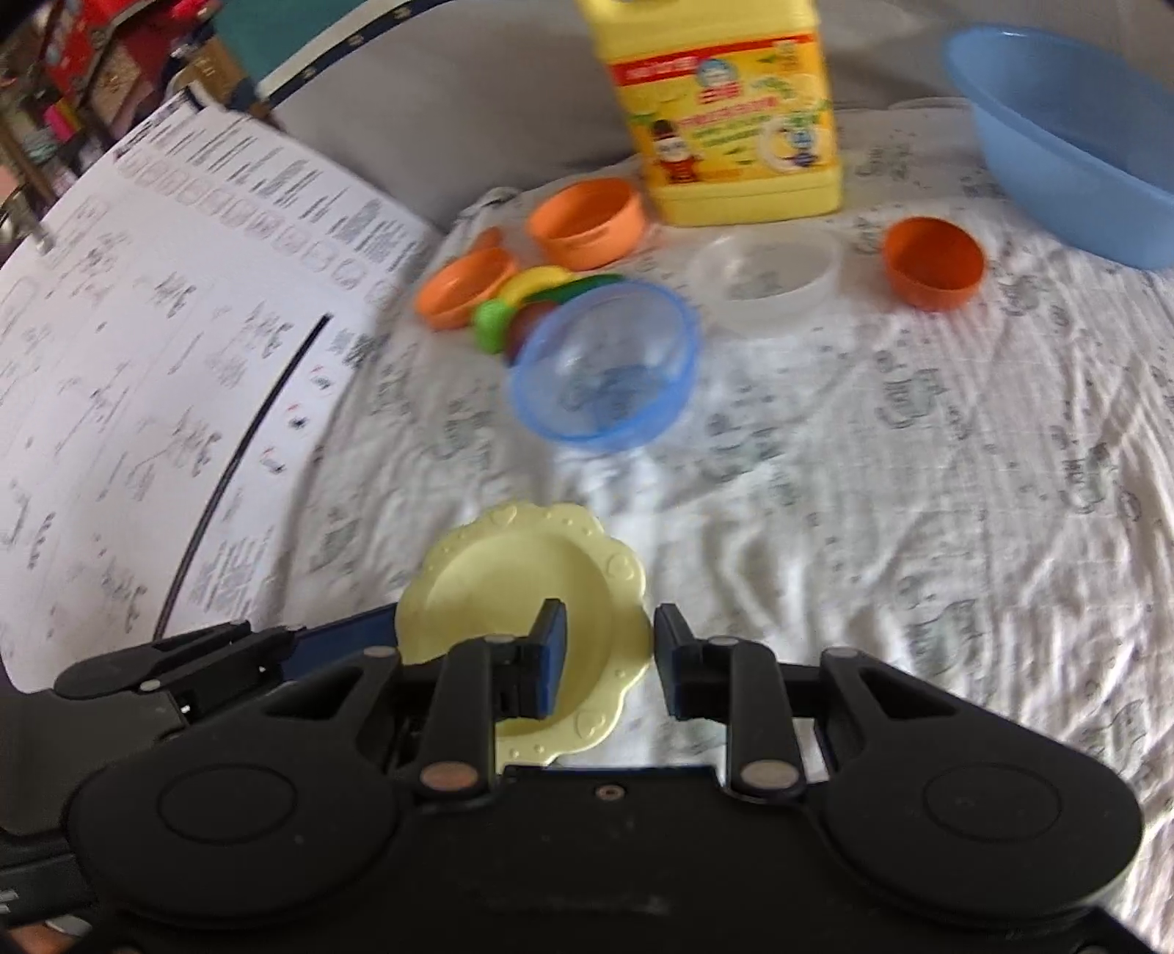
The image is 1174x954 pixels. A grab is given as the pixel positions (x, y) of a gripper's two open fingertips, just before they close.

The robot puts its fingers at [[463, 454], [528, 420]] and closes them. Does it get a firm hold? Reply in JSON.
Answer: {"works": false, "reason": "finger_hits_object"}

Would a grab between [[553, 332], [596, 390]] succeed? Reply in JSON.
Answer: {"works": true}

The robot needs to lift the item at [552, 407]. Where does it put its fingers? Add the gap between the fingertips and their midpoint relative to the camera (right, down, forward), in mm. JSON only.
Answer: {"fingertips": [[515, 443], [585, 406]], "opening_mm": 46, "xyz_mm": [-34, -34, 311]}

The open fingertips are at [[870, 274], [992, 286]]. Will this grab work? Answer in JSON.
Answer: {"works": true}

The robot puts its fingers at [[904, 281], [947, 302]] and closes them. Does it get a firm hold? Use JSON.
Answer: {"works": false, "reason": "too_narrow"}

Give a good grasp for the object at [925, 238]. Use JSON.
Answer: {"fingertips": [[866, 272], [999, 298]]}

